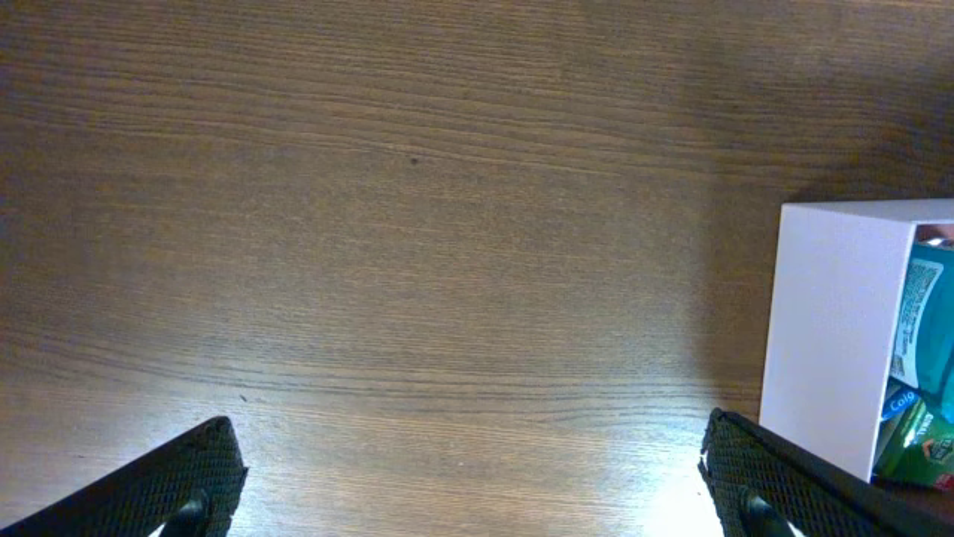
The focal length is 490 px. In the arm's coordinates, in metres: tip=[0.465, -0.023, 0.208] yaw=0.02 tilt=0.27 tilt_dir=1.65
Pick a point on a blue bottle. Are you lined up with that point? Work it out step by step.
Blue bottle: pixel (921, 363)
Where the gripper would land: (483, 259)
Gap right in the picture ≈ 0.194 m
Gap up in the picture ≈ -0.028 m
Picture right, in the arm's axes = (cos(yaw), sin(yaw)) = (cos(0.02), sin(0.02)) = (1.000, 0.020)
Picture up, in the arm's axes = (-sin(yaw), cos(yaw)) = (-0.020, 1.000)
Move = gap right * picture right + gap up * picture up = 0.194 * (1.000, 0.020) + (-0.028) * (-0.020, 1.000) = (0.195, -0.024) m
Goal = tip + move = (0.465, -0.023) + (0.195, -0.024) = (0.660, -0.047) m
Distance to move = sqrt(0.195^2 + (-0.024)^2) = 0.196 m
Lined up (within 0.02 m)? 0.196 >= 0.02, so no
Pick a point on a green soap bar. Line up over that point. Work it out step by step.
Green soap bar: pixel (915, 461)
Where the gripper would land: (483, 259)
Gap right in the picture ≈ 0.272 m
Gap up in the picture ≈ -0.121 m
Picture right, in the arm's axes = (cos(yaw), sin(yaw)) = (cos(0.02), sin(0.02)) = (1.000, 0.020)
Picture up, in the arm's axes = (-sin(yaw), cos(yaw)) = (-0.020, 1.000)
Move = gap right * picture right + gap up * picture up = 0.272 * (1.000, 0.020) + (-0.121) * (-0.020, 1.000) = (0.274, -0.116) m
Goal = tip + move = (0.465, -0.023) + (0.274, -0.116) = (0.739, -0.139) m
Distance to move = sqrt(0.274^2 + (-0.116)^2) = 0.298 m
Lined up to begin with (within 0.02 m)? 0.298 >= 0.02, so no
